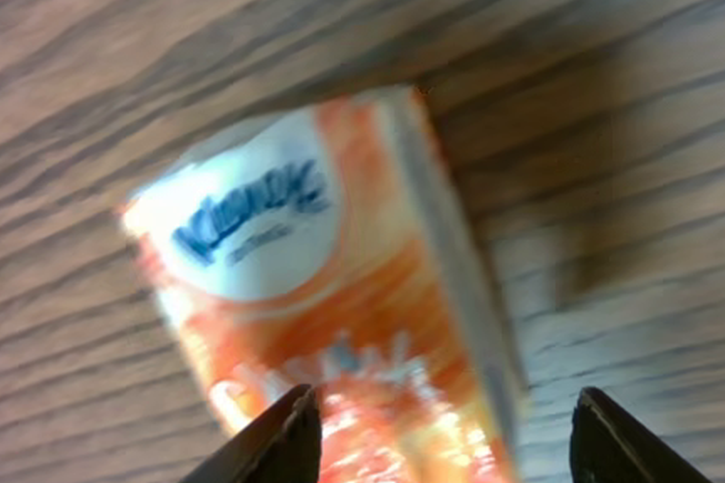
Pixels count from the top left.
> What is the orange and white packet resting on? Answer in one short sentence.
It is resting on a brown surface with a wood-grain pattern.
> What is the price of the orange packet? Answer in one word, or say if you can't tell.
Unknown
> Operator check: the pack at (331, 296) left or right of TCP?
left
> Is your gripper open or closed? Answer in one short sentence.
My gripper is open.
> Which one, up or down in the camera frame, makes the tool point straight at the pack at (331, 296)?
up
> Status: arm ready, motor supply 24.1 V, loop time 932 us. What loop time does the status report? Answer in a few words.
932 us
